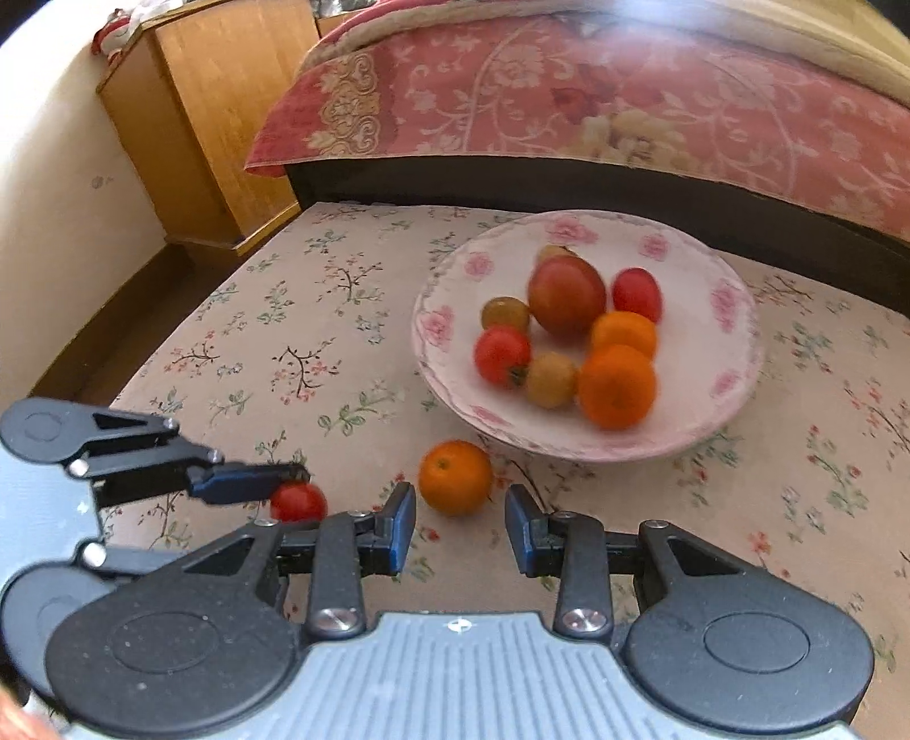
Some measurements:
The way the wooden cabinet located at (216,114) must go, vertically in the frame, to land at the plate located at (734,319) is down.
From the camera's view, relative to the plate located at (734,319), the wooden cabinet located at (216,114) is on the left.
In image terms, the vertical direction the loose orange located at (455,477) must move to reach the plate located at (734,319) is up.
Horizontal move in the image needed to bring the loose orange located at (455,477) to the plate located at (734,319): right.
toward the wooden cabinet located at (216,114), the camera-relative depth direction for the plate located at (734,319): farther
